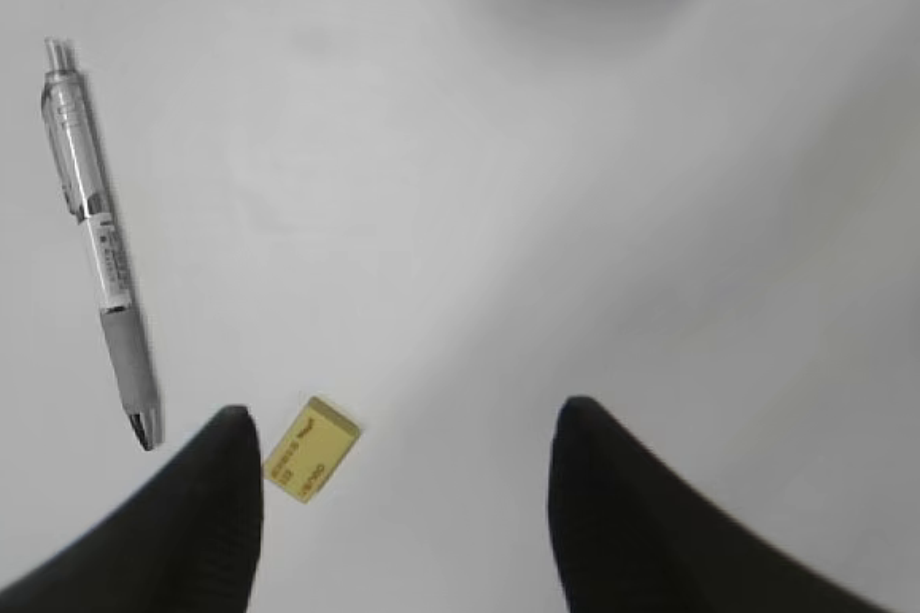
I'm curious how wide the eraser at (321,434) is.
Answer:
22 mm.
